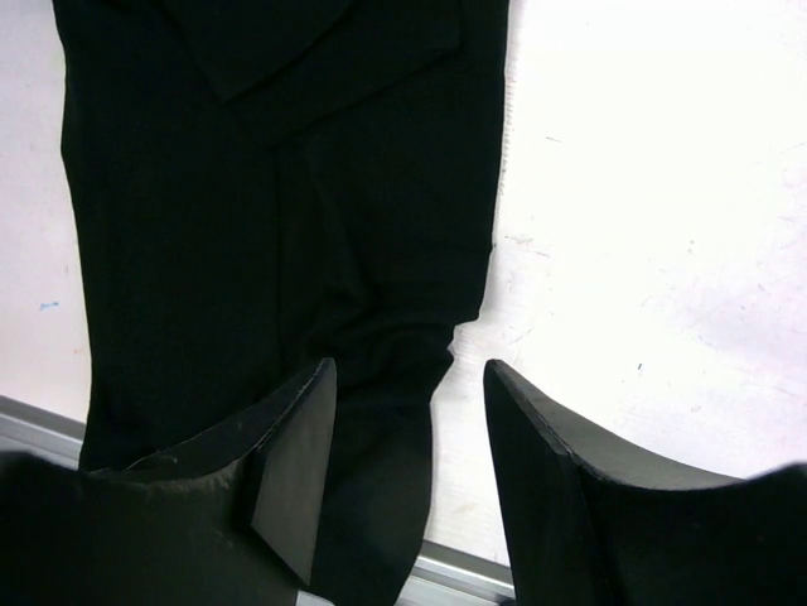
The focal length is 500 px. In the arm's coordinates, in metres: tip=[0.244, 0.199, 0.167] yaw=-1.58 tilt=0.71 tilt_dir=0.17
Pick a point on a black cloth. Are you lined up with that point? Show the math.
Black cloth: pixel (281, 164)
Going straight down, the gripper lands at: (449, 296)
Error right in the picture ≈ -0.101 m
Error up in the picture ≈ 0.077 m
Picture right, in the arm's axes = (cos(yaw), sin(yaw)) = (cos(-1.58), sin(-1.58)) = (-0.009, -1.000)
Picture up, in the arm's axes = (-sin(yaw), cos(yaw)) = (1.000, -0.009)
Move = error right × picture right + error up × picture up = -0.101 × (-0.009, -1.000) + 0.077 × (1.000, -0.009) = (0.078, 0.100) m
New position = tip + move = (0.244, 0.199) + (0.078, 0.100) = (0.322, 0.299) m
Length of the move = √(0.078² + 0.100²) = 0.127 m
Lined up (within 0.02 m)? 0.127 ≥ 0.02, so no
